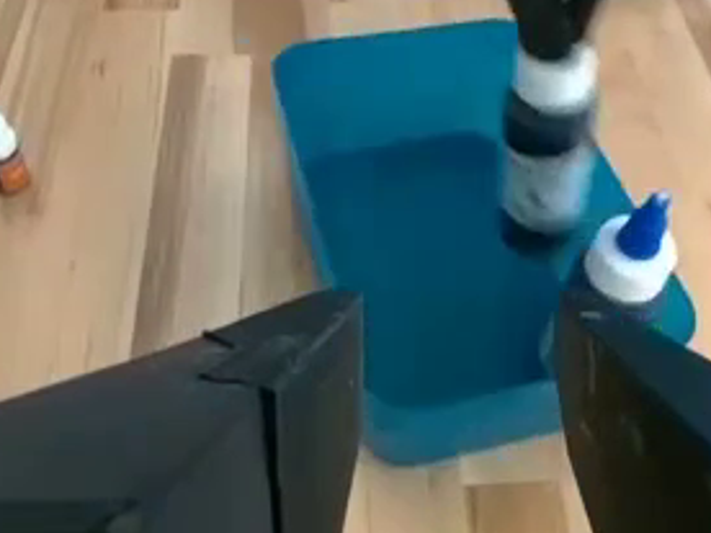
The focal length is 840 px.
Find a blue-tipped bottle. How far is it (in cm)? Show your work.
Location: (627, 266)
Edges: (597, 229), (673, 268)
Span in the image = √((673 − 597)² + (268 − 229)²) = 85 px
Real span ≈ 2.8 cm
Distance = focal length × real span ÷ span in the image = 840 × 2.8 ÷ 85 = 27.7 cm
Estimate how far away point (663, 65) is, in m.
0.491
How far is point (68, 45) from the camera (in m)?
0.464
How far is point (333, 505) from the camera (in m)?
0.083
